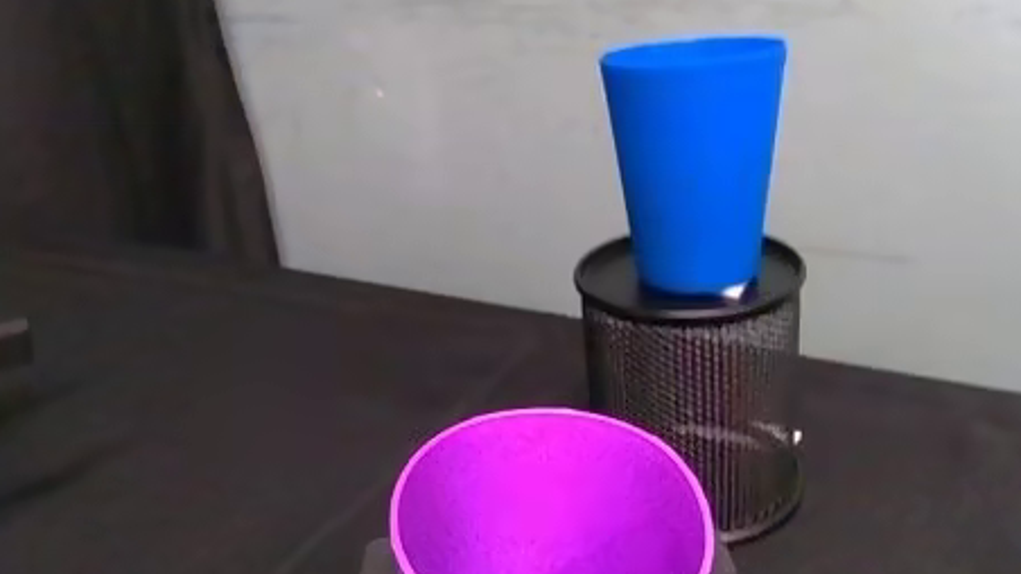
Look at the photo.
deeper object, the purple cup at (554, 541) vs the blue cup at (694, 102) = blue cup
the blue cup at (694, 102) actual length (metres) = 0.10
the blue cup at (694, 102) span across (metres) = 0.05
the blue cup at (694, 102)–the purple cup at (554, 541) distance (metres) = 0.17
